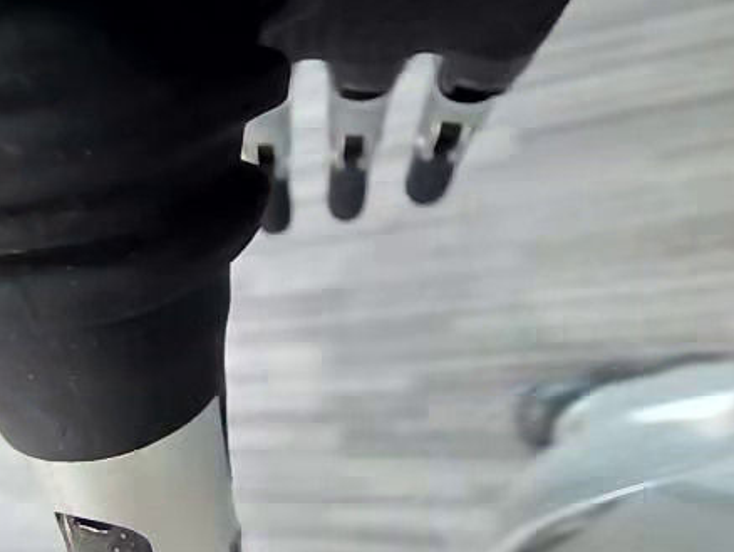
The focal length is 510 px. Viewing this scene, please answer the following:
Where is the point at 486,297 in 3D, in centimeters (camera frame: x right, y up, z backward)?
(13.8, -2.5, -60.9)

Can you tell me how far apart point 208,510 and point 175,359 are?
0.031m

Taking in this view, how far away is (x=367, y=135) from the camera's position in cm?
16.9

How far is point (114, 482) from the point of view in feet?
0.222

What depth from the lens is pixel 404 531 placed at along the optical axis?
0.618 meters

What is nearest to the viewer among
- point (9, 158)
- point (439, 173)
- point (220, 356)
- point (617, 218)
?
point (9, 158)

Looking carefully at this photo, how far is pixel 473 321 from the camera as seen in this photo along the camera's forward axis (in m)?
0.611

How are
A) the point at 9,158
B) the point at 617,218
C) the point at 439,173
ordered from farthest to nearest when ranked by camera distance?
the point at 617,218 → the point at 439,173 → the point at 9,158

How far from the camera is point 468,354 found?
61.1 cm

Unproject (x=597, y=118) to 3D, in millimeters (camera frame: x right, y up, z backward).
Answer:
(251, 174, -592)

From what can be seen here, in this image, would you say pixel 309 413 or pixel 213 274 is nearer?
pixel 213 274

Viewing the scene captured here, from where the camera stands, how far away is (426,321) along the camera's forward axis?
0.624 meters

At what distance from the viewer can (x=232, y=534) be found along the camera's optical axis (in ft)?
0.293

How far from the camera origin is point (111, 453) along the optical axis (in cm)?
6.6

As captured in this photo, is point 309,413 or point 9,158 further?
point 309,413

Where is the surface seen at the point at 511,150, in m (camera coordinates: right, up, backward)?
(0.164, 0.145, -0.607)

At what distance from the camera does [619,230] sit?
1.908 ft

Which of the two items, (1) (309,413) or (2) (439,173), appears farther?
(1) (309,413)

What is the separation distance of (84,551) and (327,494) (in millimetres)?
619

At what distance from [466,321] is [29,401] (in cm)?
57.6

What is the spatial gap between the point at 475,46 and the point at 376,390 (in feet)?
1.845

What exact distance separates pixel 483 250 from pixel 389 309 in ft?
0.427
